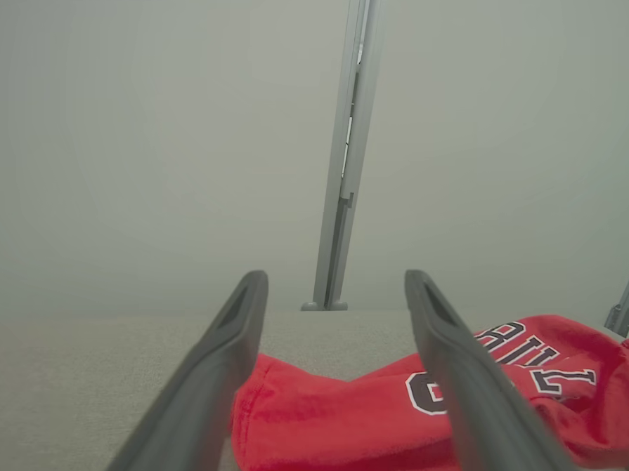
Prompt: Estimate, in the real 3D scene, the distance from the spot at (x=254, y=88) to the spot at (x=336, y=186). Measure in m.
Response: 0.24

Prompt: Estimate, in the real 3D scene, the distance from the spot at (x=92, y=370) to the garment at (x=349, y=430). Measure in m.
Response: 0.25

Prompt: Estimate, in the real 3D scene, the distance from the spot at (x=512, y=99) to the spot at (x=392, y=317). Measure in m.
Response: 0.59

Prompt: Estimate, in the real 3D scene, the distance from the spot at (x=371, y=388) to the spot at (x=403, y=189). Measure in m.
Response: 0.58

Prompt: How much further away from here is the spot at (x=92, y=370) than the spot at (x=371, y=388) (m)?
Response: 0.07

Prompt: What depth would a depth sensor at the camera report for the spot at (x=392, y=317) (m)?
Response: 0.50

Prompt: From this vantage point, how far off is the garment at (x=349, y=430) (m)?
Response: 0.23

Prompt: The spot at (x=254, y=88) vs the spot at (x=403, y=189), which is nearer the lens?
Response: spot at (x=254, y=88)

